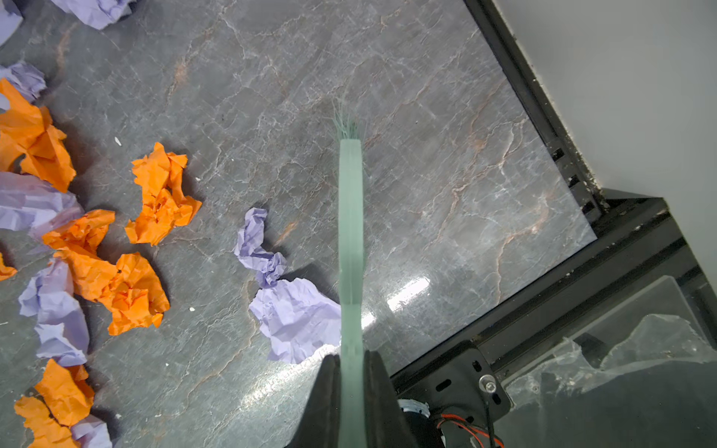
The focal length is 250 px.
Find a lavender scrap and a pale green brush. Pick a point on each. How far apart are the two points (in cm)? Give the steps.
Lavender scrap: pixel (297, 314), depth ≈ 23.9 cm
Pale green brush: pixel (352, 428), depth ≈ 7.0 cm
Gap in the image plane ≈ 5.8 cm
Depth gap = 23.9 - 7.0 = 16.9 cm
Total distance = √(gap in the image plane² + depth gap²) = √(5.8² + 16.9²) = 17.9 cm
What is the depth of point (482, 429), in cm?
23.0
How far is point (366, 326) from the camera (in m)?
0.24
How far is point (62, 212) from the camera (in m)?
0.22
